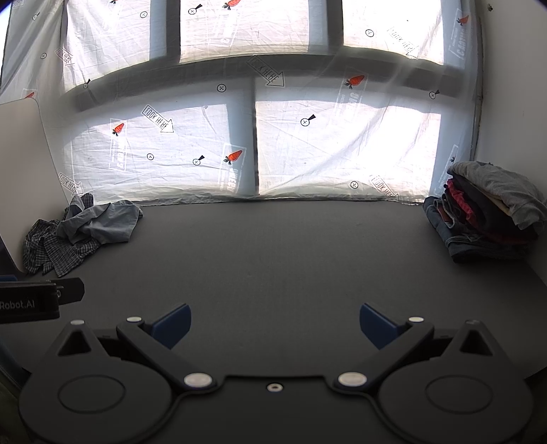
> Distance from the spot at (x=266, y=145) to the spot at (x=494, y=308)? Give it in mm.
~829 mm
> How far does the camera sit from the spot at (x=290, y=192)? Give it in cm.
~95.0 cm
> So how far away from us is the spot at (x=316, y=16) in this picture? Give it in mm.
~657 mm
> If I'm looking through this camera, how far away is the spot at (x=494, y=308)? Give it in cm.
~42.2 cm
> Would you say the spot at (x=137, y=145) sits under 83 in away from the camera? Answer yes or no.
Yes
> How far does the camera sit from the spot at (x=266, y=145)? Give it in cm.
~87.0 cm
